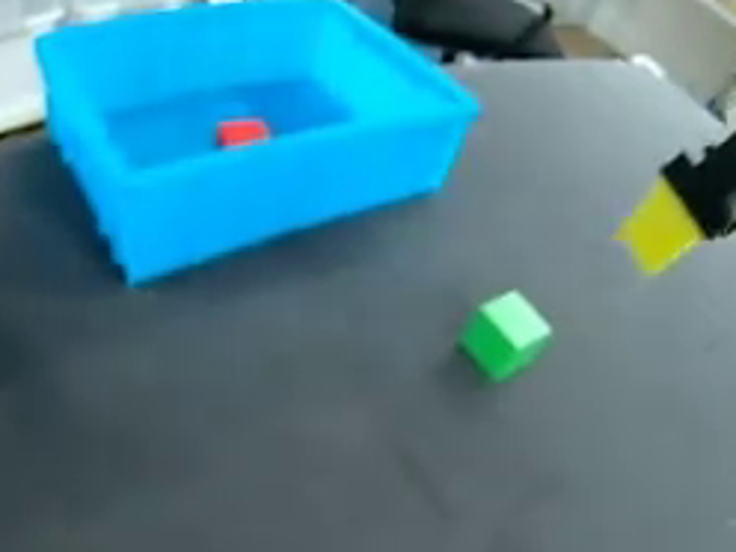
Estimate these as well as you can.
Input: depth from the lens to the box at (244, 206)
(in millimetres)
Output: 312
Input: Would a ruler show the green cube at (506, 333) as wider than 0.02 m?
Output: Yes
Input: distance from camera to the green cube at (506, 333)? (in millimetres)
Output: 303
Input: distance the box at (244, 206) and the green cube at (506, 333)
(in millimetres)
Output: 146
